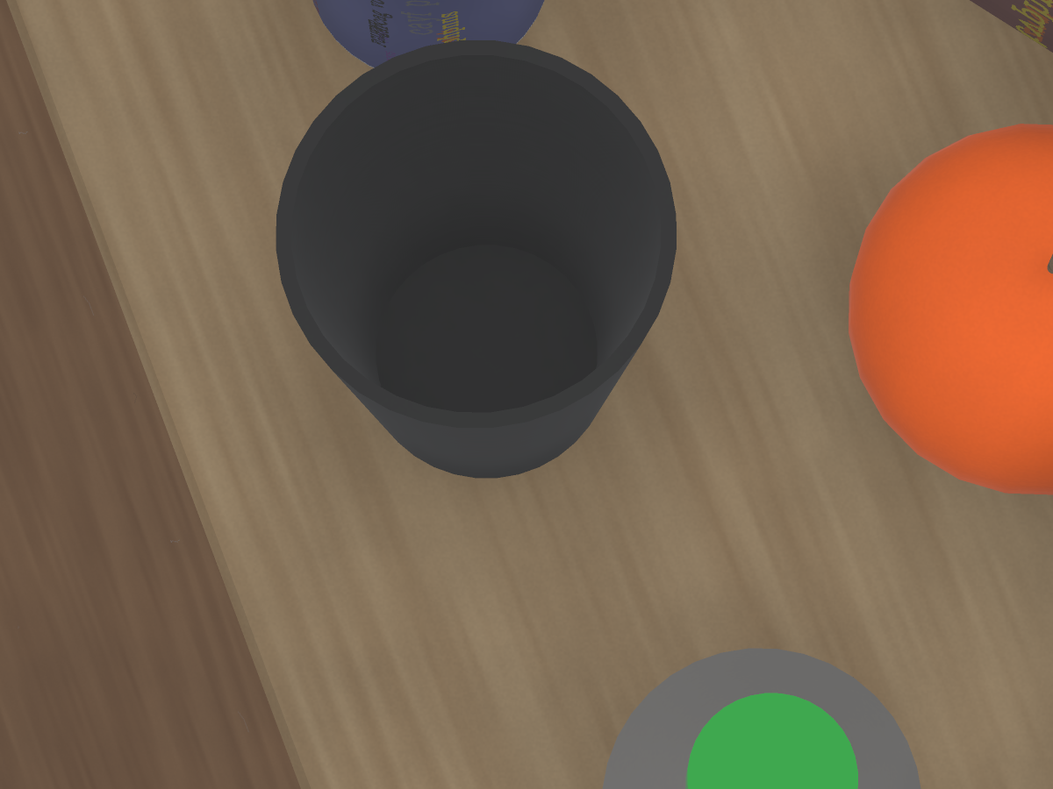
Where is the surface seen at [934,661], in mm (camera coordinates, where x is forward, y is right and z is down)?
(890, 86, 56)

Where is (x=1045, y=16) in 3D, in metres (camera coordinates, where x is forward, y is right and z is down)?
(0.899, 0.110, -0.080)

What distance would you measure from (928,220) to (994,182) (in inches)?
0.59

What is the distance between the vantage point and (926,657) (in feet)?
2.92

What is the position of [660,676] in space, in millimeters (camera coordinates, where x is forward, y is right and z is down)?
(890, 28, 59)

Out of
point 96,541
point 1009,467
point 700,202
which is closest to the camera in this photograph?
point 1009,467

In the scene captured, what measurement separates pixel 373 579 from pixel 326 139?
123mm

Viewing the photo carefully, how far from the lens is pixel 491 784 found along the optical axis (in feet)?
2.90

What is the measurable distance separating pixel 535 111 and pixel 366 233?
5.3 centimetres

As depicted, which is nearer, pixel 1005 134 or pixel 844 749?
pixel 844 749

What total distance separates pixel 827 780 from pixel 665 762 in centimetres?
3.8

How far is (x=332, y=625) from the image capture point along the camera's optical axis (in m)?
0.89

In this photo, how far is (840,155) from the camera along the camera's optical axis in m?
0.91

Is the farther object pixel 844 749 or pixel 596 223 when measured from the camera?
pixel 596 223

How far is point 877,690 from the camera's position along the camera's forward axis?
889mm

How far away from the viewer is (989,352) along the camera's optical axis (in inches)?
32.93

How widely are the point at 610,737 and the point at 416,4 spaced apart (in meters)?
0.16

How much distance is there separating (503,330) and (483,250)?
0.02 meters

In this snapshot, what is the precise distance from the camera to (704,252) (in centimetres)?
90.9

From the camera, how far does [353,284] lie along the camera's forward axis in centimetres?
86.9

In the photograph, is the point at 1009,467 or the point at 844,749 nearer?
the point at 844,749

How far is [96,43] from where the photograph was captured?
3.021ft

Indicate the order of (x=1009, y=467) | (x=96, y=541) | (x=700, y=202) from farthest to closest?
(x=96, y=541), (x=700, y=202), (x=1009, y=467)
